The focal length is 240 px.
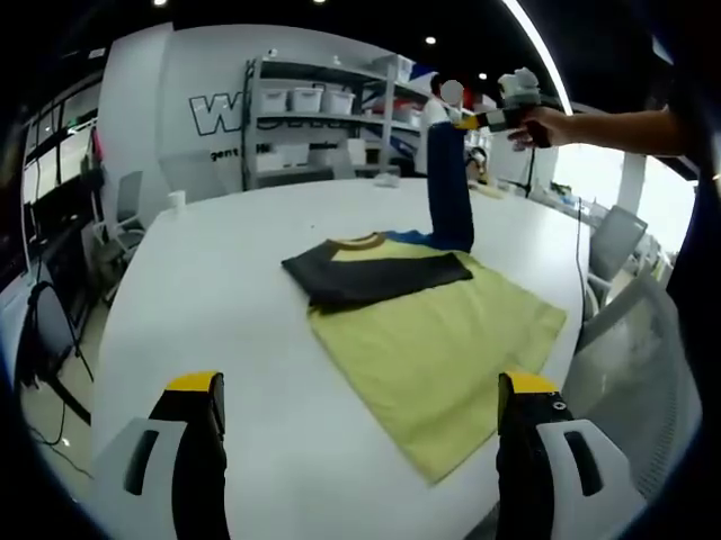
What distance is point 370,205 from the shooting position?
0.79 metres

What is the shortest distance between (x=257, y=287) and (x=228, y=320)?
0.08 metres

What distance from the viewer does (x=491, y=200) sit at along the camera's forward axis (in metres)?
1.17

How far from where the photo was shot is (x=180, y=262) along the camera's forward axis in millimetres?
384

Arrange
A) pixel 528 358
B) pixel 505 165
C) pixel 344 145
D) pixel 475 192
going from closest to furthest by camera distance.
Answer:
pixel 528 358 → pixel 475 192 → pixel 344 145 → pixel 505 165

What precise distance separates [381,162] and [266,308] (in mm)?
2659

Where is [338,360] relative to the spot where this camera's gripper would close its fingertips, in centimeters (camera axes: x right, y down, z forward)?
(-2.6, 4.6, 11.5)

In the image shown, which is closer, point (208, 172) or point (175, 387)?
point (175, 387)

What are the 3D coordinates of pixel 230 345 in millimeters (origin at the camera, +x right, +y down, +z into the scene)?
(-157, 89, 237)

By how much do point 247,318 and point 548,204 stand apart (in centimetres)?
354.7

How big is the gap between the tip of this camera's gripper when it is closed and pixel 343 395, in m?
0.11

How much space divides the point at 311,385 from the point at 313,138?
296.9 cm

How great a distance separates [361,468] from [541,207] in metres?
1.89

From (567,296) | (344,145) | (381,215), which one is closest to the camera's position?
(567,296)

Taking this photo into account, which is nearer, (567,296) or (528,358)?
(528,358)

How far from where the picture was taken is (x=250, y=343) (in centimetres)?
24.5

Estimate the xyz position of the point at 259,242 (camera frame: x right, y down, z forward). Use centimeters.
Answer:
(-22.8, -5.9, 48.0)

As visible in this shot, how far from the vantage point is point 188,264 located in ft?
1.24

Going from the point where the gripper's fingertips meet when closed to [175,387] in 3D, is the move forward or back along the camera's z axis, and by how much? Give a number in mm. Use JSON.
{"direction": "back", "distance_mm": 56}

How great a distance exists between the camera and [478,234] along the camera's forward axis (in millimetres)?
627

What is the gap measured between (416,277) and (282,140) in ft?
8.75

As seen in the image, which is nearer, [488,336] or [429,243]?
[488,336]

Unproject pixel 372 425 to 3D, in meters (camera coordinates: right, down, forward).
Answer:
(0.006, 0.137, 0.177)

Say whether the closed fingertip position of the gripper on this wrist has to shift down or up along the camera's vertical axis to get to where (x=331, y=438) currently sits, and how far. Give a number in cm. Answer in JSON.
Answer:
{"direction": "down", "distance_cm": 9.1}

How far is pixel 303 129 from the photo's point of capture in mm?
2441

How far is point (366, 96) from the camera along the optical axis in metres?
2.66

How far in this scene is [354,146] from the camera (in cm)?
240.9
